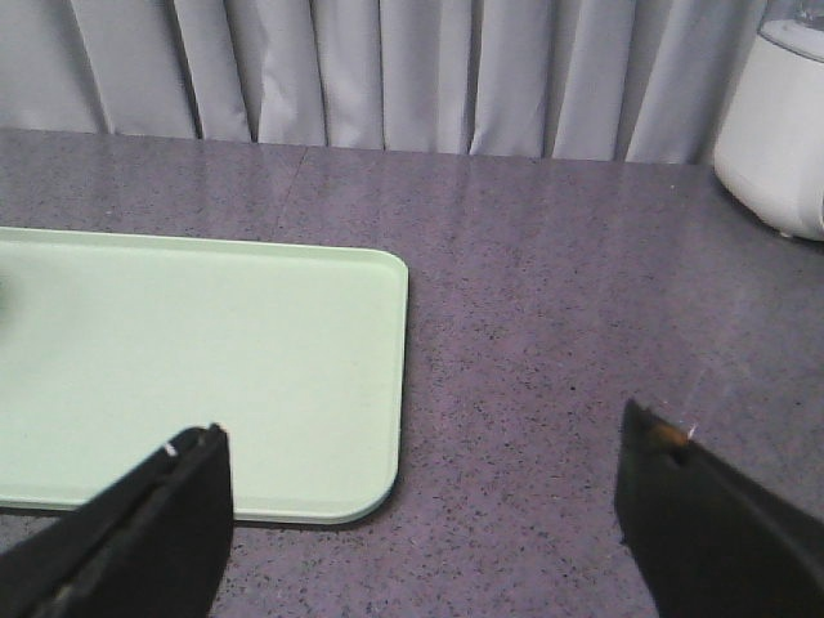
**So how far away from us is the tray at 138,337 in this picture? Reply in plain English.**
The camera sees the tray at 138,337 at a depth of 0.435 m.

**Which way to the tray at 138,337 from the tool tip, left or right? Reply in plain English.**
Relative to my fingers, the tray at 138,337 is on my left.

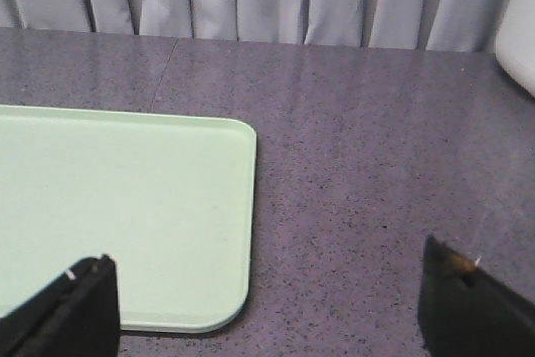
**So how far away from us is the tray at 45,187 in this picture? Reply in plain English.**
The camera sees the tray at 45,187 at a depth of 0.435 m.

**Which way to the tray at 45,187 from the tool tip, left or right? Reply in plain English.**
Relative to my fingers, the tray at 45,187 is on my left.

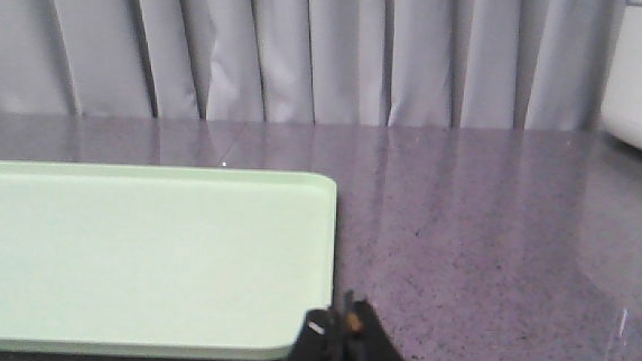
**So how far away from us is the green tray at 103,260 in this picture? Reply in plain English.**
The camera sees the green tray at 103,260 at a depth of 0.366 m.

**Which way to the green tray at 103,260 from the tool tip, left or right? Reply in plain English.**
Relative to my fingers, the green tray at 103,260 is on my left.

